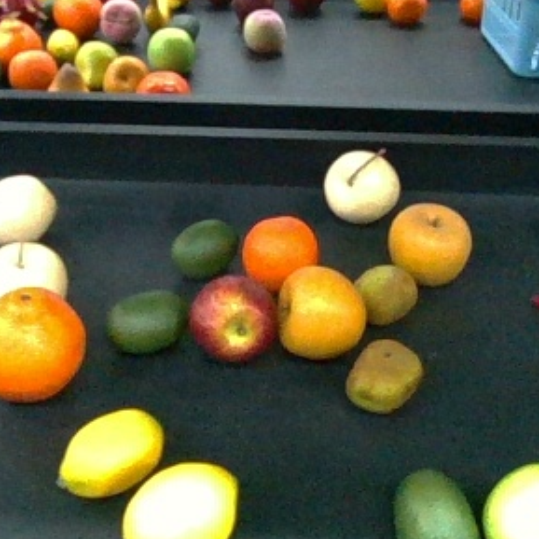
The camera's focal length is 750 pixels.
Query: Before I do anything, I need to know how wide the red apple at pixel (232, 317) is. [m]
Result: The red apple at pixel (232, 317): about 0.081 m.
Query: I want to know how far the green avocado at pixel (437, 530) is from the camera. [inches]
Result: Maybe 19.9 in.
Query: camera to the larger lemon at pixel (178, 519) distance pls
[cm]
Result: That's 50.7 cm.
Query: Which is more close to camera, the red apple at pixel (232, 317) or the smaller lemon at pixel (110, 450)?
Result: The smaller lemon.
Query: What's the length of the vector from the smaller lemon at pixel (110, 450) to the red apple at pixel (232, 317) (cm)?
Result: 17.6 cm
